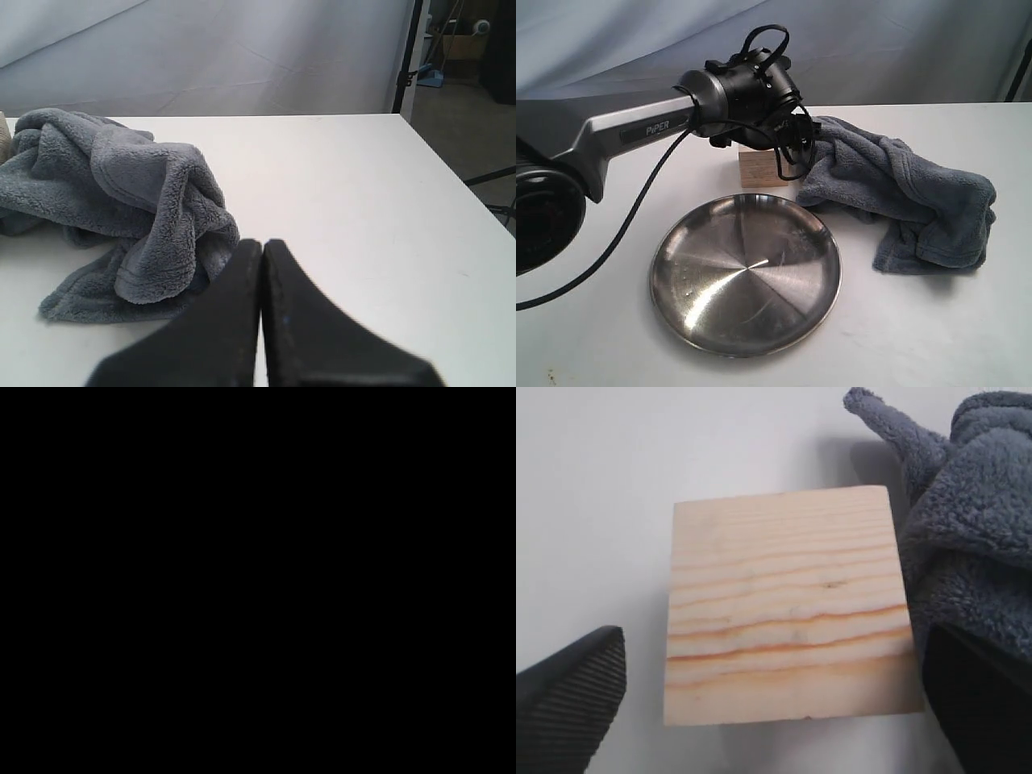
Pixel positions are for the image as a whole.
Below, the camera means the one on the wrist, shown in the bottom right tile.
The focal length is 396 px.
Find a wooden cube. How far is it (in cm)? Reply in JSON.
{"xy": [786, 617], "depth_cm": 13.2}
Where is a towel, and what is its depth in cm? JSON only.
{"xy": [975, 541], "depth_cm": 14.6}
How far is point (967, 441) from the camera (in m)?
0.18
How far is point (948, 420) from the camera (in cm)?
24.7
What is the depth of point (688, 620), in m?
0.13
